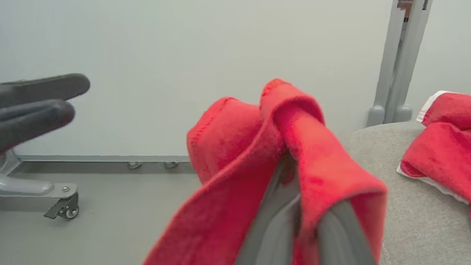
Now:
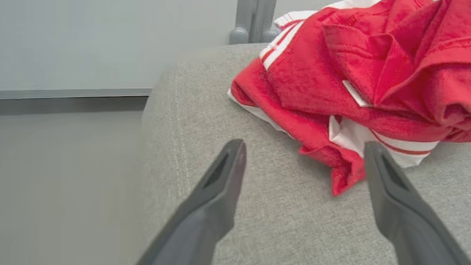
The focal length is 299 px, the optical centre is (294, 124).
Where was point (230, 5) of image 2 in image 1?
[370, 88]
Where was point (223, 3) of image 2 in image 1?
[365, 87]
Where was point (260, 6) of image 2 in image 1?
[396, 87]
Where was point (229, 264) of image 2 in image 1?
out of view
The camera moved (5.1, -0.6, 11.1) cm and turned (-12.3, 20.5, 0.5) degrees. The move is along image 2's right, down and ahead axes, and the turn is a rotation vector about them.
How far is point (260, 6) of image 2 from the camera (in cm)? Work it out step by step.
In image 1: (396, 87)
Lens distortion: small
Corrected for the turn = (396, 87) rotated by (12.3, -20.5, -0.5) degrees = (287, 22)
Disparity in x = 287 - 260 = 27 px
Pixels from centre = 287 - 294 = -7 px
Depth = (focal length * move right - pixels from centre * move ahead) / disparity = (299 * 5.1 - (-7) * 11.1) / 27 = (1524.9 - (-77.7)) / 27 = 1602.6 / 27 = 59.4 cm
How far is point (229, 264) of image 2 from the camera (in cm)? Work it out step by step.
In image 1: out of view, so can't triangulate
Depth by eye ≈ 18.4 cm
